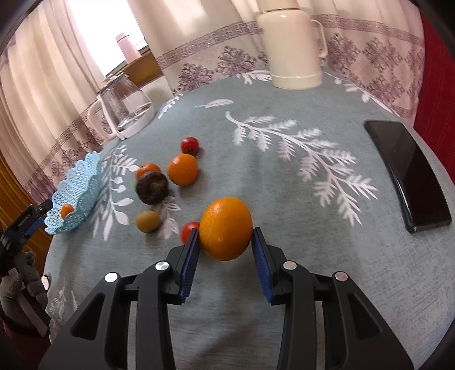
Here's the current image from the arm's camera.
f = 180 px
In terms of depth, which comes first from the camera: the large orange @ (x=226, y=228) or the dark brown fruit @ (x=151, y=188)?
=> large orange
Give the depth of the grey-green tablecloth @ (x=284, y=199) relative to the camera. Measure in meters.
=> 0.155
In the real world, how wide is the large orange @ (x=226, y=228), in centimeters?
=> 3.5
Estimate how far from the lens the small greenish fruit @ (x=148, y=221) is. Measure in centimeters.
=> 17.5
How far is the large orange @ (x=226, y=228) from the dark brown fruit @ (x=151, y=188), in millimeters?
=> 131
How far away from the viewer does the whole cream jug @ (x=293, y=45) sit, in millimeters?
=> 240
